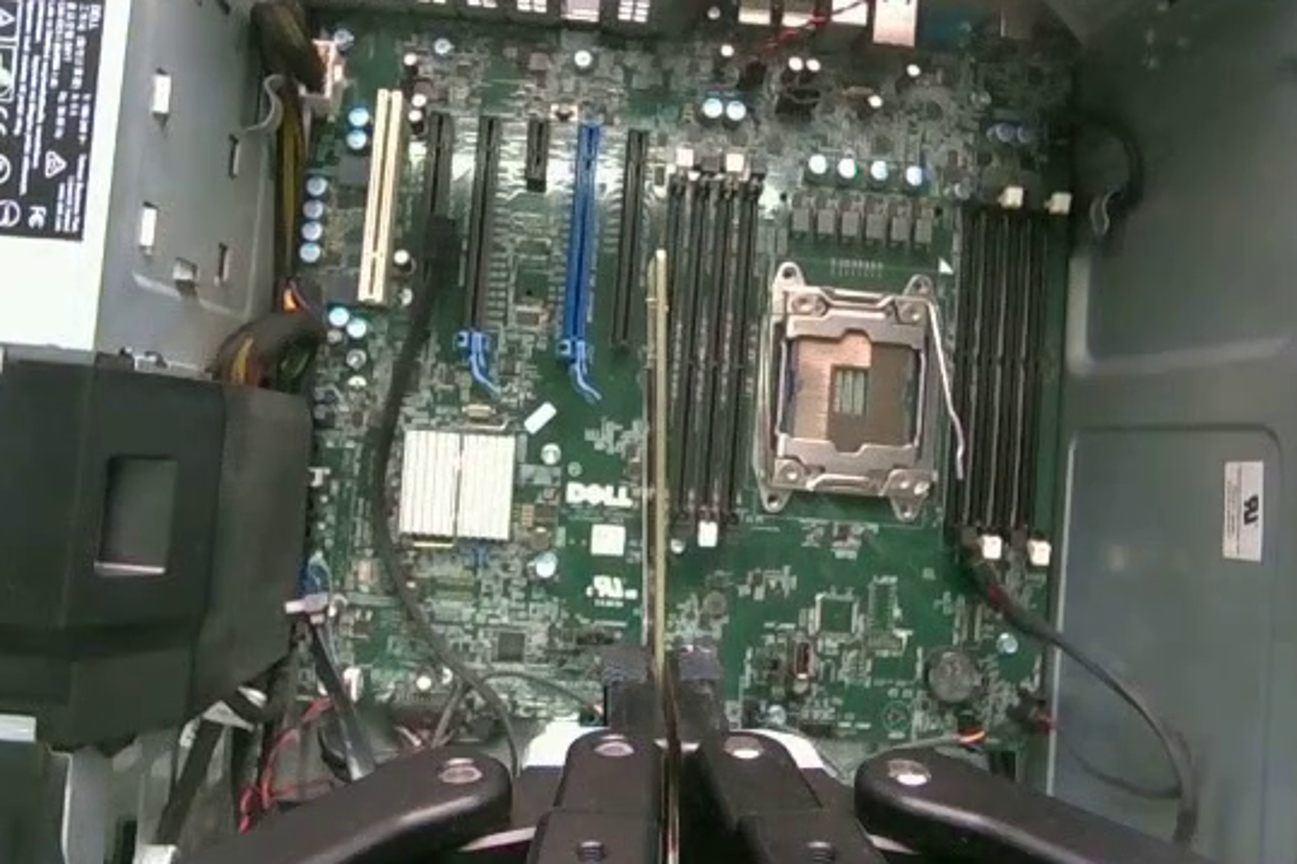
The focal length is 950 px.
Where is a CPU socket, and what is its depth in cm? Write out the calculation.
Position in the image: (848, 386)
Opposite edges: (844, 493), (857, 291)
Apparent size = √((857 − 844)² + (493 − 291)²) = 202 px
Real size ≈ 8.3 cm
Depth = focal length × real size / apparent size = 950 × 8.3 / 202 = 39.0 cm
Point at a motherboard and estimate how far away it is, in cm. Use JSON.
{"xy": [766, 251], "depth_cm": 39.6}
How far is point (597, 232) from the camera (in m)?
0.39
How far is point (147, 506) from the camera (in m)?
0.25
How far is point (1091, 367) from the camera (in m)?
0.39
